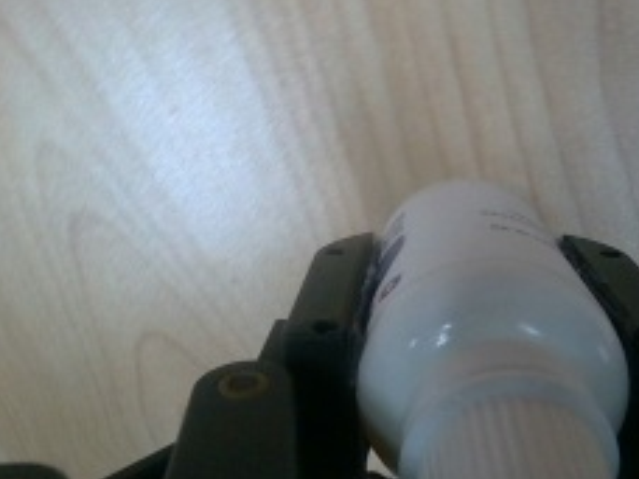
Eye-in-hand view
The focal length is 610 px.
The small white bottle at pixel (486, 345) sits 67 mm from the camera.
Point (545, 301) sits 69 mm from the camera.
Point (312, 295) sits 89 mm from the camera.
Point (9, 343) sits 146 mm from the camera.
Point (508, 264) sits 73 mm from the camera.
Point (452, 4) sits 115 mm from the camera.
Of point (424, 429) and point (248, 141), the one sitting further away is point (248, 141).
